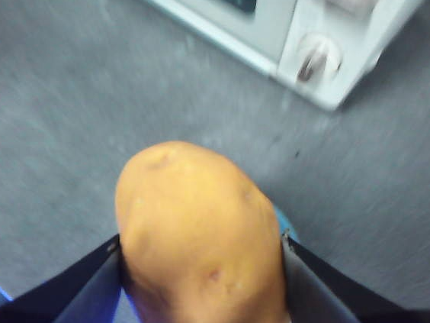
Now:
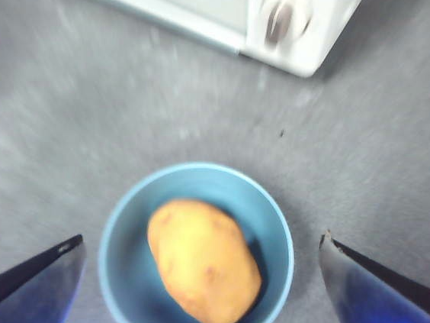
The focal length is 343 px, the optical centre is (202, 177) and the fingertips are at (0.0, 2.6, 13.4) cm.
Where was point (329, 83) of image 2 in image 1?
[347, 113]
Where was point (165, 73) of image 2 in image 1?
[195, 80]
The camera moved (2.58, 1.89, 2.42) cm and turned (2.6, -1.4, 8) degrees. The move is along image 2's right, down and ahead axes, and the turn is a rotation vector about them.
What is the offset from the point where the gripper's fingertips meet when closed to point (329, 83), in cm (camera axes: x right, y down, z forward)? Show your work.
Same point in image 1: (347, 113)
Lens distortion: small
With the camera's turn undone = (347, 113) rotated by (-2.6, 1.4, -8) degrees = (346, 108)
Disparity in y = 108 - 83 = 25 px
Pixels from centre = 108 - 177 = -69 px
Depth = (focal length · move down - pixels from centre · move ahead) / disparity = (343 · 1.89 - (-69) · 2.42) / 25 = (648.27 - (-166.98)) / 25 = 815.25 / 25 = 32.6 cm
Right of the camera = (x - centre x) · depth / focal length = (329 - 202) · 32.6 / 343 = 12.1 cm
Down from the camera = (y - centre y) · depth / focal length = (83 - 177) · 32.6 / 343 = -8.9 cm
From the fingertips = (right, down, depth) - fingertips = (12.1, -8.9, 32.6) - (0.0, 2.6, 13.4) = (12.1, -11.5, 19.2) cm
Would the fingertips close on that exact spot? no
